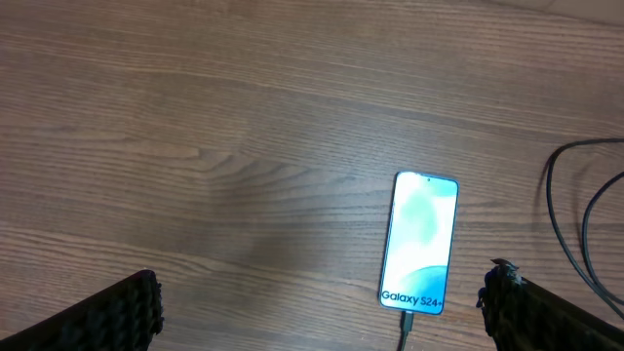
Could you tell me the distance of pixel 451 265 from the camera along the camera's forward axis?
374mm

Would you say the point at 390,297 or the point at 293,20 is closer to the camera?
the point at 390,297

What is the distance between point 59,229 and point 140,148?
128mm

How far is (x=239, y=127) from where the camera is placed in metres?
0.378

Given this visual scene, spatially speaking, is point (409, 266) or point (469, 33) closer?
point (409, 266)

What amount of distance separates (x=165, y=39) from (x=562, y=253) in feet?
1.802

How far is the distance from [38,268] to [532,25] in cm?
66.7

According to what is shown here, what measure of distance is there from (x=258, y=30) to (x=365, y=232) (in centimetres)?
27.8

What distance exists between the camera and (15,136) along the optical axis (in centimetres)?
36.6

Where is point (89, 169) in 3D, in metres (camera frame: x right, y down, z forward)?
(-0.261, -0.008, 0.366)

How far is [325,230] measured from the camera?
0.371 metres

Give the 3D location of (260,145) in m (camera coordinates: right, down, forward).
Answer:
(-0.062, -0.036, 0.377)

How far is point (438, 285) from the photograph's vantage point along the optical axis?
363 millimetres

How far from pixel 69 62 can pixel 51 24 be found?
0.053 metres

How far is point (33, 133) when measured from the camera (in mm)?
367

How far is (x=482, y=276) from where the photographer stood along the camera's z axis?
1.228ft

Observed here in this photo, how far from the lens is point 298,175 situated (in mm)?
376

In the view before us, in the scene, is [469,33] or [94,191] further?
[469,33]

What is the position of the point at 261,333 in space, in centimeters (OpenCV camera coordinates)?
(-5.8, 17.9, 35.8)

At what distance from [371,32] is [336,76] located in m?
0.073

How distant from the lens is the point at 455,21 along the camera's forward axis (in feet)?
1.318
